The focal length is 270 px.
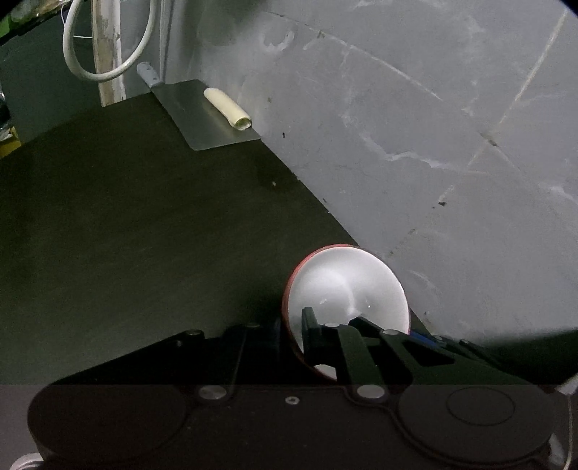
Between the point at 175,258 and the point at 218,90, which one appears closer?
the point at 175,258

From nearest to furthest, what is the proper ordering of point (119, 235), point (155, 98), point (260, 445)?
point (260, 445), point (119, 235), point (155, 98)

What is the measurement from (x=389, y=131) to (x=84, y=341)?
25.7 cm

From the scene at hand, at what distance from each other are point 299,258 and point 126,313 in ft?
0.450

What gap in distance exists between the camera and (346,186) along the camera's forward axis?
0.224 metres

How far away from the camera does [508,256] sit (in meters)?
0.132

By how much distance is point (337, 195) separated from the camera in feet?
0.783

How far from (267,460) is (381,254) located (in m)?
0.207

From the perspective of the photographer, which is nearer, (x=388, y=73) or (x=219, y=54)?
(x=388, y=73)

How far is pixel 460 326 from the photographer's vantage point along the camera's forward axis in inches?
7.19

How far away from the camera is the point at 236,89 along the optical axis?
0.280 meters

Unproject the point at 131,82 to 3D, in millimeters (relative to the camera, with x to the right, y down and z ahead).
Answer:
(-357, -369, 433)

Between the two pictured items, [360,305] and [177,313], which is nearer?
[177,313]

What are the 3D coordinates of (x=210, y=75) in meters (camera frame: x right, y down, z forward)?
(-0.116, -0.244, 0.311)

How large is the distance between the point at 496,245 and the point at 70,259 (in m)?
0.308

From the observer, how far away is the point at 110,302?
0.157 m

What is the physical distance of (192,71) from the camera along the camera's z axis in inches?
13.62

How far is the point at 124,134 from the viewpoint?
245 mm

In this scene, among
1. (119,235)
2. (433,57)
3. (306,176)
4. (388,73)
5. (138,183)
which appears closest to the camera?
(433,57)

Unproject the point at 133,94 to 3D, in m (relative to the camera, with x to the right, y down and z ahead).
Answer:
(-0.367, -0.357, 0.466)

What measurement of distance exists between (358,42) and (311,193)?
146 millimetres

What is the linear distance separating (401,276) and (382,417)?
0.183 meters

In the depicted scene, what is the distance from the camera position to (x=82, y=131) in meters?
0.235
